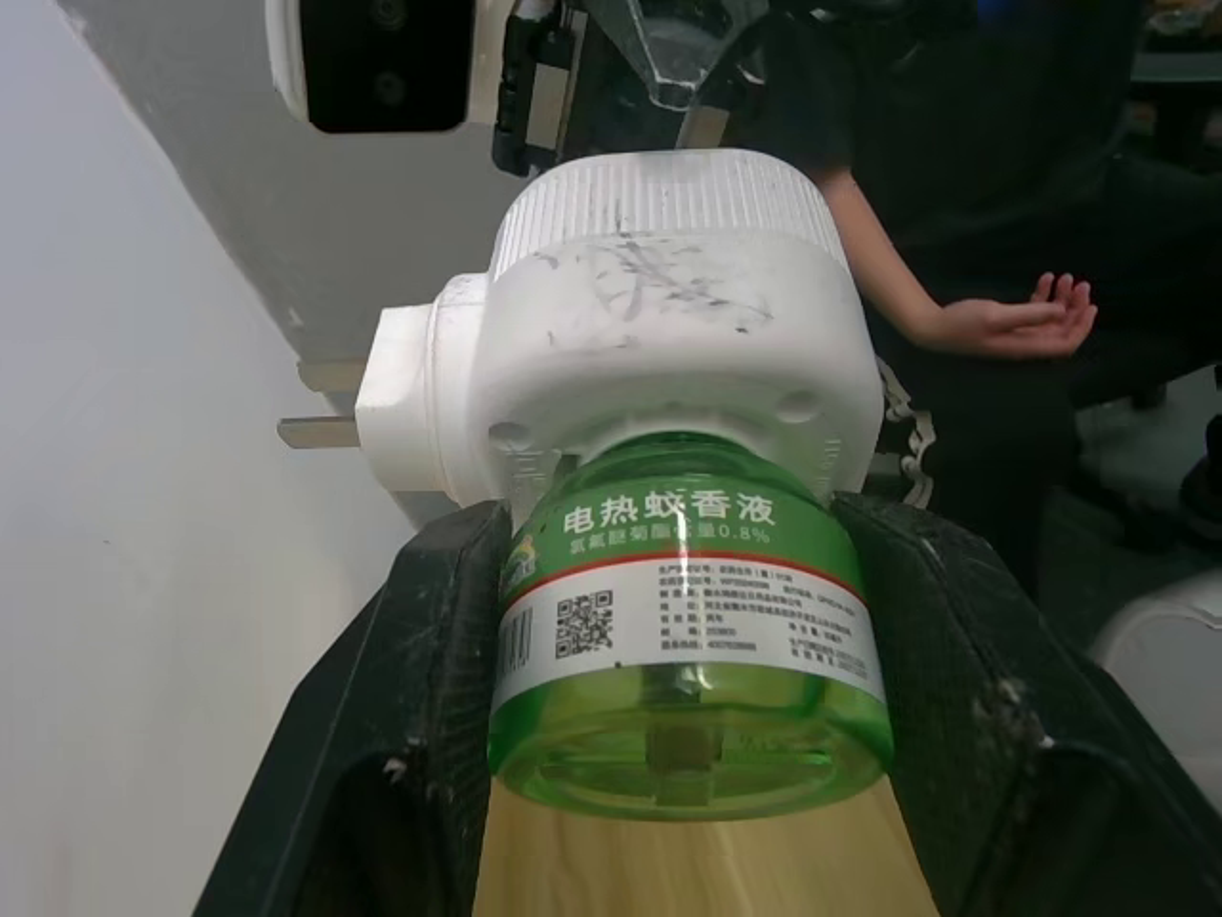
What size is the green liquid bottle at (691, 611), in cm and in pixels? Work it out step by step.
Real size: about 4.3 cm
Opposite edges: (691, 436), (691, 818)
Size in the image = 818 - 436 = 382 px
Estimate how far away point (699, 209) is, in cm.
9.7
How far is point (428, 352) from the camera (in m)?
0.105
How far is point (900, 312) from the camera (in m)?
0.863
